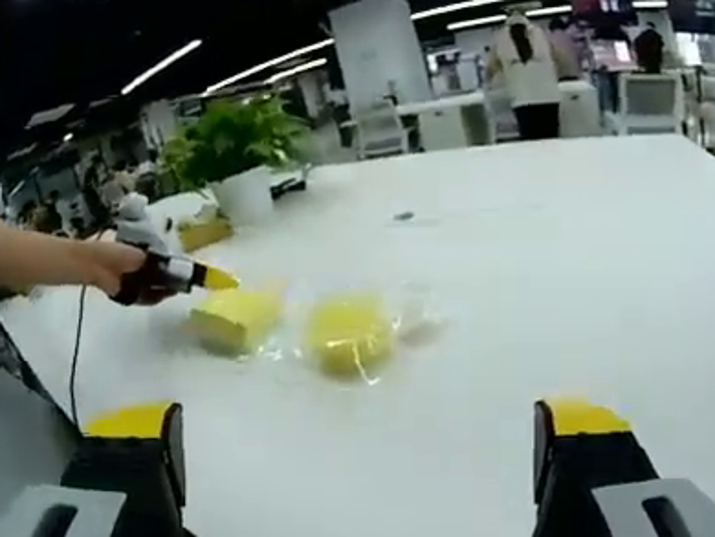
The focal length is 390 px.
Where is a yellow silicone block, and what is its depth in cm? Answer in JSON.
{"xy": [347, 334], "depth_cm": 34.1}
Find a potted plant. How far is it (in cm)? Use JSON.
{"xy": [241, 138], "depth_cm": 86.6}
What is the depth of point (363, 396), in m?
0.309
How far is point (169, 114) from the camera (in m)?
4.957
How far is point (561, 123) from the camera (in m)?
2.565
